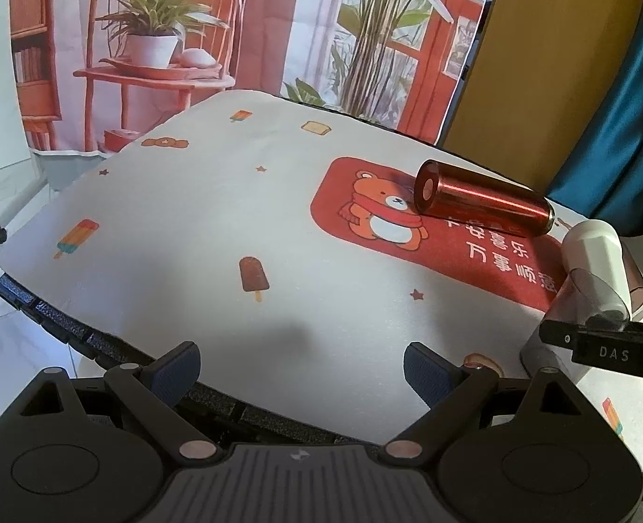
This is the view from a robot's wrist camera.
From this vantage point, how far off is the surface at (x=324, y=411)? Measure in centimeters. 20.9 centimetres, roughly.
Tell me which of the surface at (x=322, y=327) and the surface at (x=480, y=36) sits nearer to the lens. the surface at (x=322, y=327)
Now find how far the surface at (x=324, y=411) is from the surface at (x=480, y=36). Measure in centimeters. 76.5 centimetres or so.
